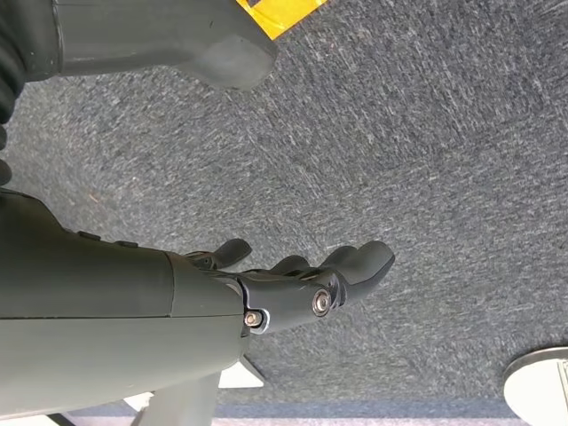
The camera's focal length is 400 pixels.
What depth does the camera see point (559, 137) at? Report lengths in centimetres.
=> 34.6 centimetres
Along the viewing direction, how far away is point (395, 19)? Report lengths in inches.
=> 13.2 inches
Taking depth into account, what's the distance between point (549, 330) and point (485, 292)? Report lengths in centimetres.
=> 9.6 centimetres
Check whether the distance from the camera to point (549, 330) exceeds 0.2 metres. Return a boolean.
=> true
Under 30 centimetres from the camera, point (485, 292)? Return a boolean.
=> false
